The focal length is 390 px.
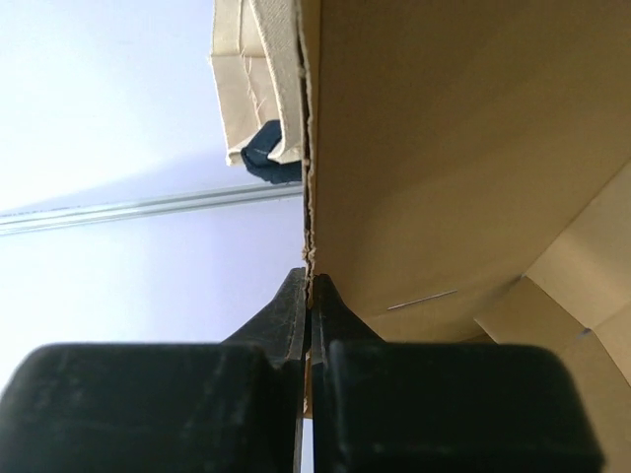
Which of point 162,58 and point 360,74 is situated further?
point 162,58

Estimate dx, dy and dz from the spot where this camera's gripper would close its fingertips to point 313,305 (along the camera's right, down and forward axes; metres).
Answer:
(0.002, 0.002, -0.040)

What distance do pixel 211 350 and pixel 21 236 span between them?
3.204 feet

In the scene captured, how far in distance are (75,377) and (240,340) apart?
51 mm

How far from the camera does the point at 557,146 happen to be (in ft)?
0.58

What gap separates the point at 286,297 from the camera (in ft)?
0.38

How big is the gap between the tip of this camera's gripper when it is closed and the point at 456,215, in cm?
9.4

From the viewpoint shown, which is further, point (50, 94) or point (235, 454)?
point (50, 94)

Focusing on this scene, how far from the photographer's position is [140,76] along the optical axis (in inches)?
21.34

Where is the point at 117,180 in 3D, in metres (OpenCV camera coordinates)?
(-0.394, -0.109, 0.758)

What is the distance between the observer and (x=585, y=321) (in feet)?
0.91

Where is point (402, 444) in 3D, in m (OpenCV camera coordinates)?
(0.007, 0.016, 0.030)

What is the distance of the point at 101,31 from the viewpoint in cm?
47.2

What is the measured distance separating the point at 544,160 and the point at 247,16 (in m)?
0.30

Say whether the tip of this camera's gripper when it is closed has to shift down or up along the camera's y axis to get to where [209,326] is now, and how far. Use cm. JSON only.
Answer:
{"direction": "down", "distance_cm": 15.9}

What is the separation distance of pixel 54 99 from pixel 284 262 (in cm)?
47.9

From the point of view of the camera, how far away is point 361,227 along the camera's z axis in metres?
0.18

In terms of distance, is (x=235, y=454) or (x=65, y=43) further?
(x=65, y=43)

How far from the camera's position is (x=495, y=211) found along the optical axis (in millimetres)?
208

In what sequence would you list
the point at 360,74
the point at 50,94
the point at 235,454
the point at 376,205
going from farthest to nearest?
1. the point at 50,94
2. the point at 376,205
3. the point at 360,74
4. the point at 235,454

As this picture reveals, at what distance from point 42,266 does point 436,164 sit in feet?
2.86

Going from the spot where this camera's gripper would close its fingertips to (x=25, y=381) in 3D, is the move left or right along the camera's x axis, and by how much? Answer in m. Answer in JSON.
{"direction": "left", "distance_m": 0.022}

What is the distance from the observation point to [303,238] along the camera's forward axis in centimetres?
83.3

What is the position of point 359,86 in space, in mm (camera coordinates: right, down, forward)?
(13, -45, 115)

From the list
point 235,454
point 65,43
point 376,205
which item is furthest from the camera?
point 65,43

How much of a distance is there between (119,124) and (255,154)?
1.623ft

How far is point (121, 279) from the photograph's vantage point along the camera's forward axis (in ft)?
2.55
